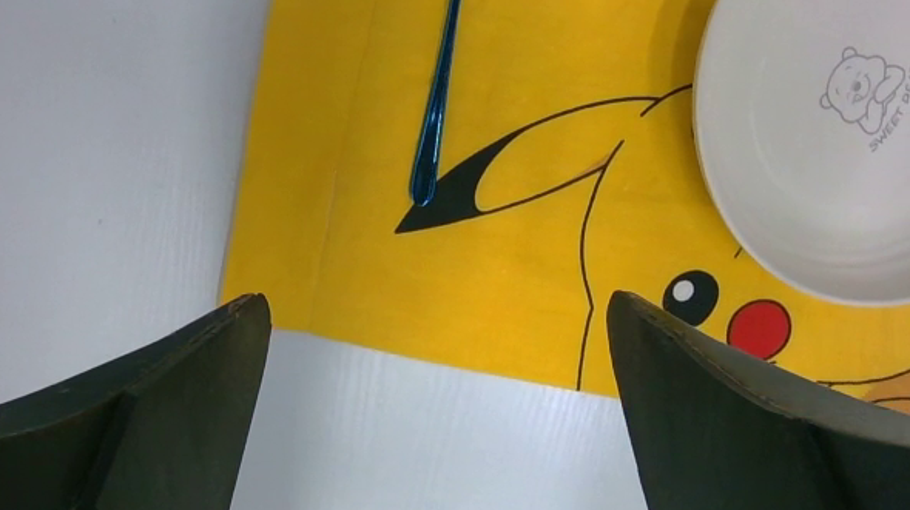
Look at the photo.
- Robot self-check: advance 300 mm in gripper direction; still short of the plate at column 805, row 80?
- no
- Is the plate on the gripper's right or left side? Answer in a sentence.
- The lateral correction needed for the plate is to the right.
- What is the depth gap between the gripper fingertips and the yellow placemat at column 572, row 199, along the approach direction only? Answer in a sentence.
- Along the gripper's pointing direction, the yellow placemat lies ahead of the fingertips by 112 mm.
